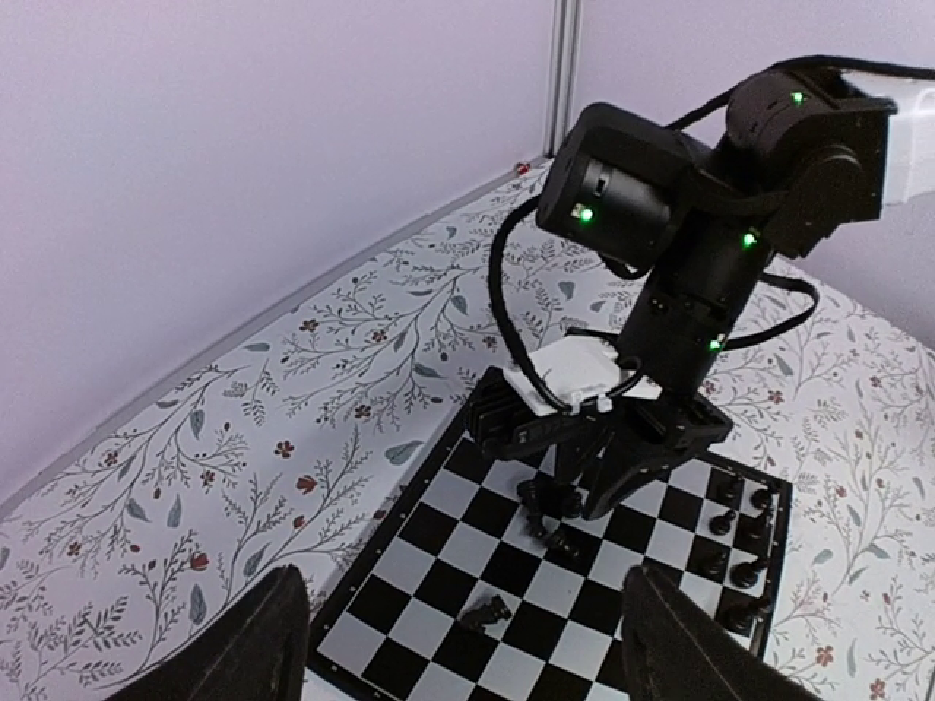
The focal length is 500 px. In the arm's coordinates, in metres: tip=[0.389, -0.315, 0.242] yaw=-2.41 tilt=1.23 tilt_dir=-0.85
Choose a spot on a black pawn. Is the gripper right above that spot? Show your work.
Black pawn: at (719, 525)
Going straight down, the gripper lands at: (461, 690)
Gap right in the picture: about 0.189 m
Gap up in the picture: about 0.099 m
Picture right, in the arm's axes = (cos(yaw), sin(yaw)) = (cos(-2.41), sin(-2.41)) = (-0.744, -0.668)
Picture up, in the arm's axes = (-sin(yaw), cos(yaw)) = (0.668, -0.744)
Move = gap right * picture right + gap up * picture up = 0.189 * (-0.744, -0.668) + 0.099 * (0.668, -0.744) = (-0.074, -0.200) m
Goal = tip + move = (0.389, -0.315) + (-0.074, -0.200) = (0.315, -0.515) m
Distance to move = sqrt((-0.074)^2 + (-0.200)^2) = 0.213 m
Lined up (within 0.02 m)? 0.213 >= 0.02, so no
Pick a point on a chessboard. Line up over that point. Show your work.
Chessboard: at (453, 548)
Going straight down, the gripper lands at: (461, 690)
Gap right in the picture: about -0.005 m
Gap up in the picture: about 0.096 m
Picture right, in the arm's axes = (cos(yaw), sin(yaw)) = (cos(-2.41), sin(-2.41)) = (-0.744, -0.668)
Picture up, in the arm's axes = (-sin(yaw), cos(yaw)) = (0.668, -0.744)
Move = gap right * picture right + gap up * picture up = -0.005 * (-0.744, -0.668) + 0.096 * (0.668, -0.744) = (0.068, -0.068) m
Goal = tip + move = (0.389, -0.315) + (0.068, -0.068) = (0.457, -0.383) m
Distance to move = sqrt(0.068^2 + (-0.068)^2) = 0.096 m
Lined up before the move (within 0.02 m)? 0.096 >= 0.02, so no
